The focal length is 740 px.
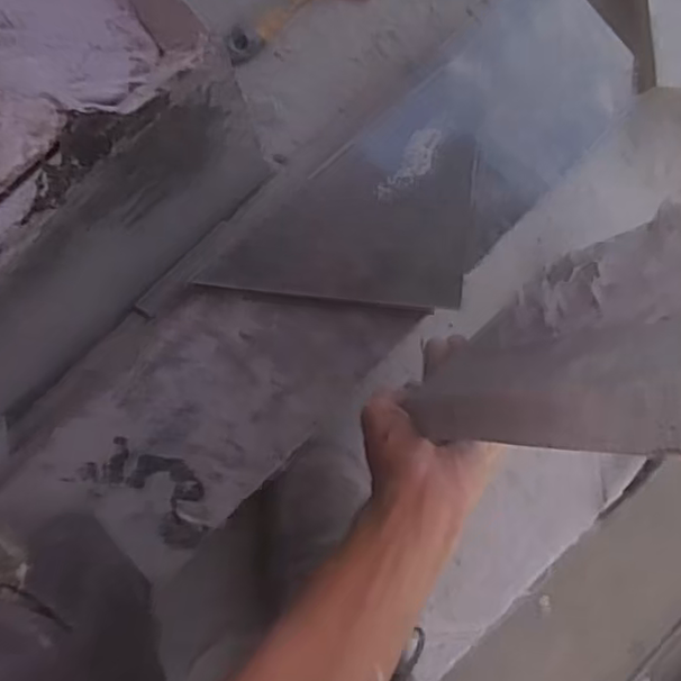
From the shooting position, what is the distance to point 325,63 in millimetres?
650

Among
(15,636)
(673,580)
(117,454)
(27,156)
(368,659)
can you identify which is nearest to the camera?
(27,156)

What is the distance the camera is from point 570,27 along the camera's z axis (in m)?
0.572

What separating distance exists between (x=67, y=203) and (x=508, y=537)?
567 millimetres

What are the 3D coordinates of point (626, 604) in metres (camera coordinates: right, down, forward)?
(0.602, 0.549, 1.580)

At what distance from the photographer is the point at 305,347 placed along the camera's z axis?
597 mm

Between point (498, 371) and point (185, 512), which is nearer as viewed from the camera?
point (498, 371)

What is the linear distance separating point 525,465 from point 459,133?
32.4cm

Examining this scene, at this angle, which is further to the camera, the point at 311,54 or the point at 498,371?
the point at 311,54

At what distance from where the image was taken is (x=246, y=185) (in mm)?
634

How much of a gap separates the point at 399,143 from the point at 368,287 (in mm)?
115

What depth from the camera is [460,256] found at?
0.576m

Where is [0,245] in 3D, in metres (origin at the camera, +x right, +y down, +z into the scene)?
(-0.114, -0.033, 0.253)

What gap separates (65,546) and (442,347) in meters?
0.297

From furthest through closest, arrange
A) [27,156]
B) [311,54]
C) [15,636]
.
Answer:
[311,54]
[15,636]
[27,156]

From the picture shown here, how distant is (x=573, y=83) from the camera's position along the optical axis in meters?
0.571

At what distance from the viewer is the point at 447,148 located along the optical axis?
1.832ft

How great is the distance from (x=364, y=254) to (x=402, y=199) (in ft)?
0.170

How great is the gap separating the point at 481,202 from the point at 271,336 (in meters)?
0.198

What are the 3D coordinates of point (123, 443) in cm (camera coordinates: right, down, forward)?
(-16.7, 7.8, 59.0)

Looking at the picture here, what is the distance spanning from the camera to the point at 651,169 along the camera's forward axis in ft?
2.214

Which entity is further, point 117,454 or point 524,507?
point 524,507

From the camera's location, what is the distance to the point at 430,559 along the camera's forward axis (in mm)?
453
